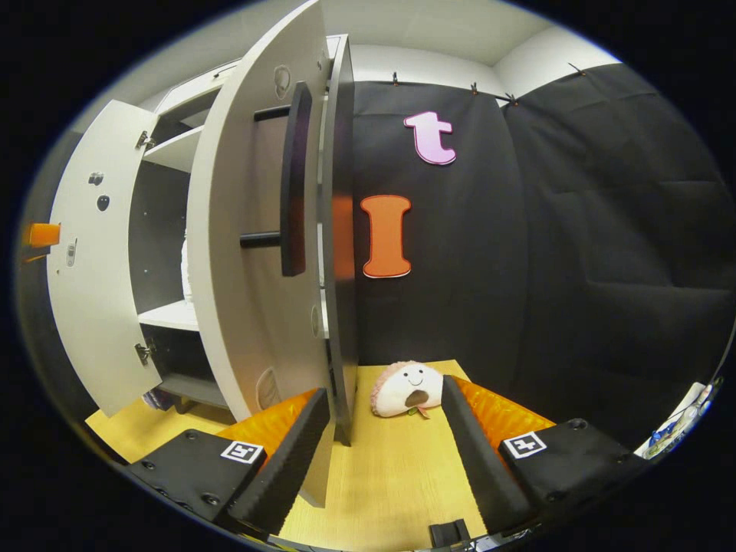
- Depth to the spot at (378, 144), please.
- 798 mm
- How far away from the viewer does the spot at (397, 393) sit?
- 537 mm
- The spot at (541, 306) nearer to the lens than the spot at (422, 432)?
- Nope
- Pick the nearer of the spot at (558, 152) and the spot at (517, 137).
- The spot at (558, 152)
